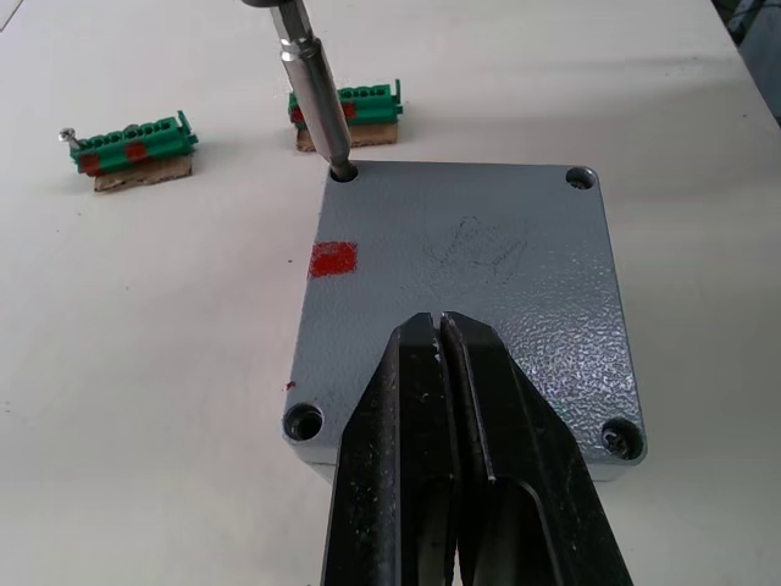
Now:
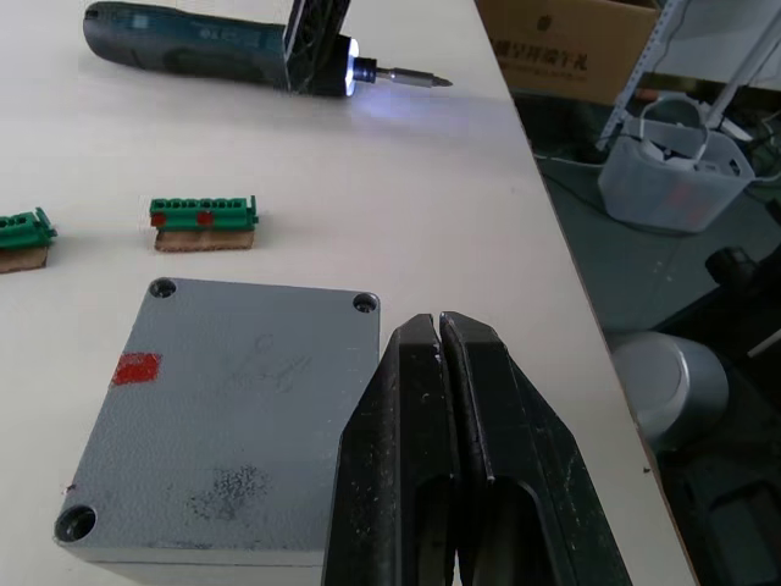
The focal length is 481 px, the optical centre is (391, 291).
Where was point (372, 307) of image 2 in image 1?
[587, 184]
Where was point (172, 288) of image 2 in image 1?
[354, 171]
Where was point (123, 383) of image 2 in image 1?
[322, 275]
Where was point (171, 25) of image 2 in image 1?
out of view
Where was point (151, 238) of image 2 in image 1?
[292, 137]
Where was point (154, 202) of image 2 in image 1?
[291, 95]
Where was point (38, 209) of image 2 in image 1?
[180, 112]
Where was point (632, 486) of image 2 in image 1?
out of view
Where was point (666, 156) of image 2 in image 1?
out of view
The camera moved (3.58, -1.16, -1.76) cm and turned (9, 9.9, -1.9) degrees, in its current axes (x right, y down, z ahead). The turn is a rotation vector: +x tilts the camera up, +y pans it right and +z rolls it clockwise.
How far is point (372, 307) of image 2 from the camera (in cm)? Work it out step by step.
In image 1: (587, 184)
Lens distortion: small
With the camera's turn undone = (587, 184) rotated by (-9, -9.9, 1.9) degrees = (495, 270)
Disparity in x = 495 - 372 = 123 px
Pixels from centre = 495 - 391 = 104 px
Depth = (focal length · move right - pixels from centre · move ahead) / disparity = (481 · 3.58 - 104 · (-1.76)) / 123 = (1721.98 - (-183.04)) / 123 = 1905.02 / 123 = 15.5 cm
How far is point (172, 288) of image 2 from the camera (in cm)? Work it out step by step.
In image 1: (354, 171)
Lens distortion: small
With the camera's turn undone = (354, 171) rotated by (-9, -9.9, 1.9) degrees = (273, 244)
Disparity in x = 273 - 172 = 101 px
Pixels from centre = 273 - 391 = -118 px
Depth = (focal length · move right - pixels from centre · move ahead) / disparity = (481 · 3.58 - (-118) · (-1.76)) / 101 = (1721.98 - 207.68) / 101 = 1514.3 / 101 = 15.0 cm
